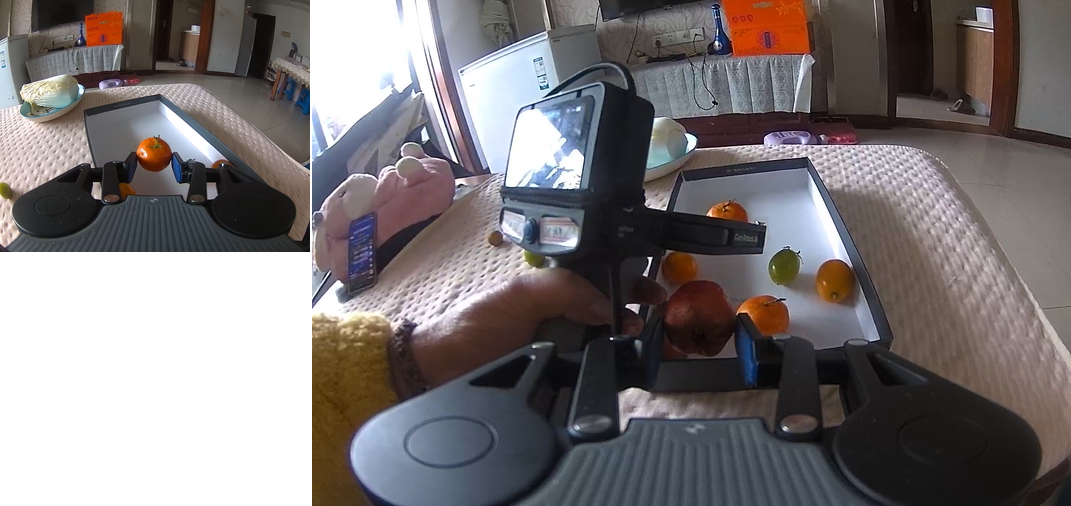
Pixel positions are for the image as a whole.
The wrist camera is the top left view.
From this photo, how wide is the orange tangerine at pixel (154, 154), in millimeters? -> 34 mm
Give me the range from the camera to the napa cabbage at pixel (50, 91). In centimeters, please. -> 27.7 cm
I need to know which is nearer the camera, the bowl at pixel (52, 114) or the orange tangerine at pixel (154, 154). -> The orange tangerine
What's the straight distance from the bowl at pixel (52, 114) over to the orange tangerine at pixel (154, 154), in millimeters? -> 258 mm
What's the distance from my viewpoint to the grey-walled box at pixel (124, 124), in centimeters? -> 28.6 cm
